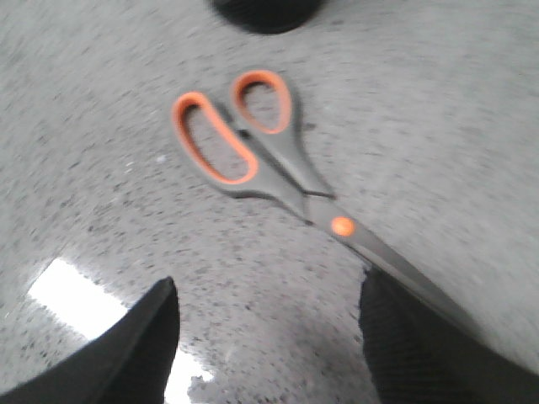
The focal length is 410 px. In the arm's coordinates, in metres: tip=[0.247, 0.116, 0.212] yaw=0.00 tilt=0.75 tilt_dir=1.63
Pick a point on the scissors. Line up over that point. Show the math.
Scissors: at (281, 174)
Going straight down, the gripper lands at: (285, 330)
Gap right in the picture ≈ 0.002 m
Gap up in the picture ≈ 0.080 m
Picture right, in the arm's axes = (cos(yaw), sin(yaw)) = (cos(0.00), sin(0.00)) = (1.000, 0.000)
Picture up, in the arm's axes = (-sin(yaw), cos(yaw)) = (0.000, 1.000)
Move = gap right × picture right + gap up × picture up = 0.002 × (1.000, 0.000) + 0.080 × (0.000, 1.000) = (0.002, 0.080) m
Target = tip + move = (0.247, 0.116) + (0.002, 0.080) = (0.249, 0.196) m
Length of the move = √(0.002² + 0.080²) = 0.080 m
Already lined up (within 0.02 m)? 0.080 ≥ 0.02, so no
